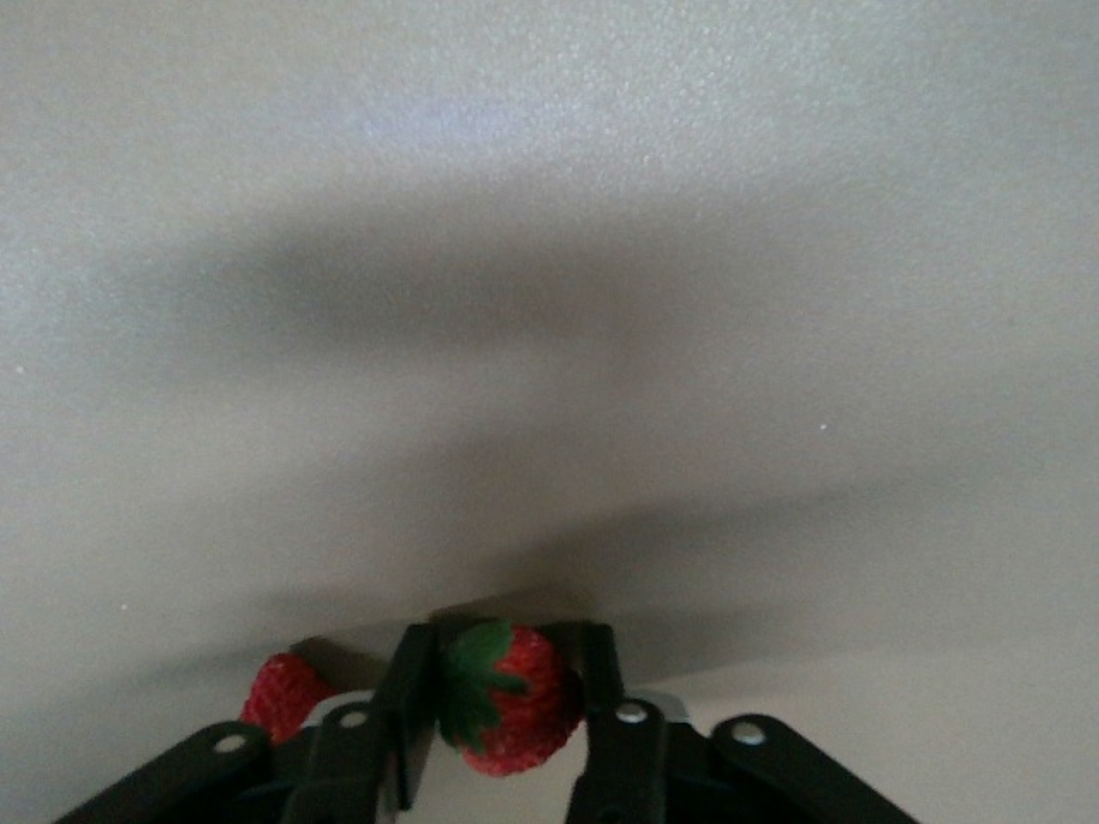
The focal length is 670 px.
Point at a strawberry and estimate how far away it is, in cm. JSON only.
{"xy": [509, 702], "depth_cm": 14.0}
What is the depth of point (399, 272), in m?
0.13
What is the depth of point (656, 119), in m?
0.12
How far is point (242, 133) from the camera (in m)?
0.12
